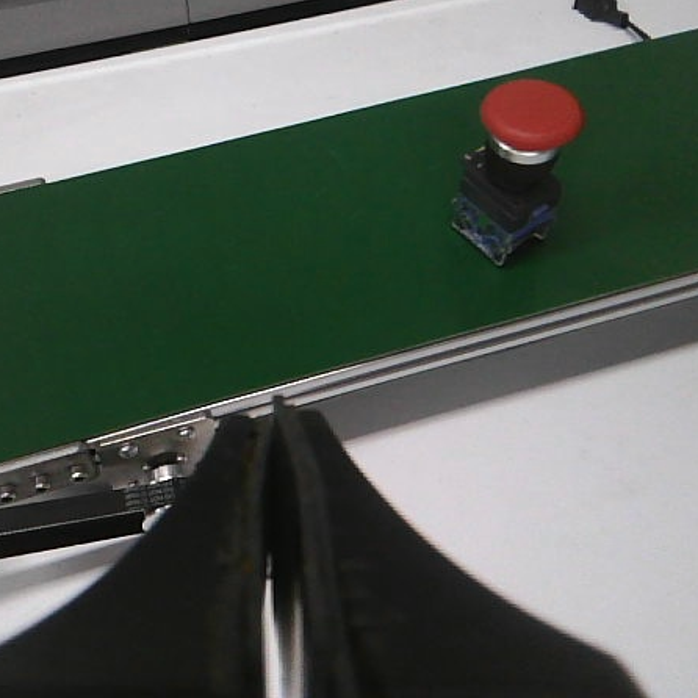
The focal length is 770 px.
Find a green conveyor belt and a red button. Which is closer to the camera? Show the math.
Green conveyor belt: pixel (132, 295), depth ≈ 35.2 cm
Red button: pixel (532, 115), depth ≈ 28.6 cm
Depths: 28.6 < 35.2
Closer: red button
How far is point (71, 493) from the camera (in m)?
0.32
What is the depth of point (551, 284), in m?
0.34
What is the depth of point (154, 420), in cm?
31.4
